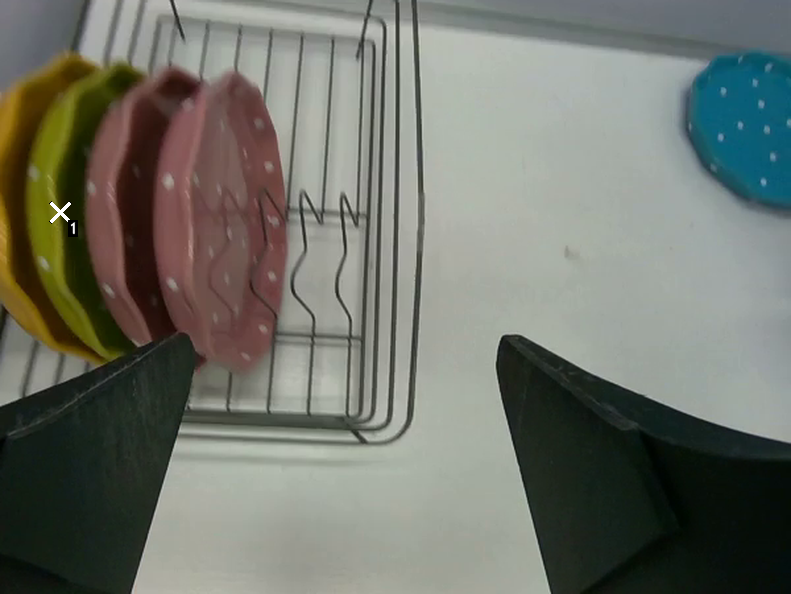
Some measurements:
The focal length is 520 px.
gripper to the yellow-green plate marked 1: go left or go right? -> Left
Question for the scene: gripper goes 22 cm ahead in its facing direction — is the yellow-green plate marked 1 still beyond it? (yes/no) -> No
